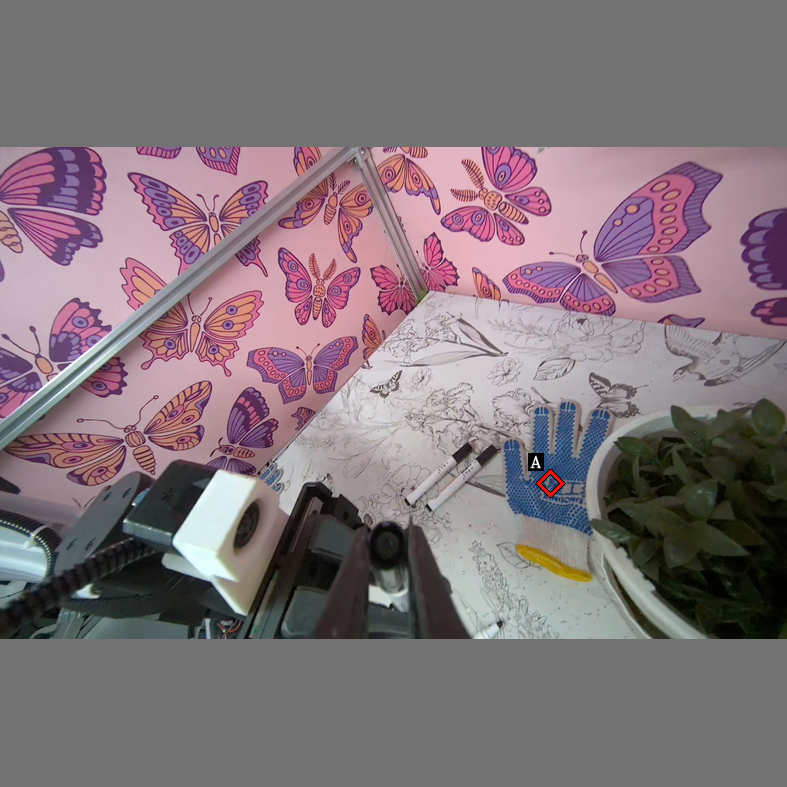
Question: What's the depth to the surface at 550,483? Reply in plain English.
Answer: The surface at 550,483 is at a depth of 0.368 m.

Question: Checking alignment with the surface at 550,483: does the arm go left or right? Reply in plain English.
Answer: Relative to my fingers, the surface at 550,483 is on my right.

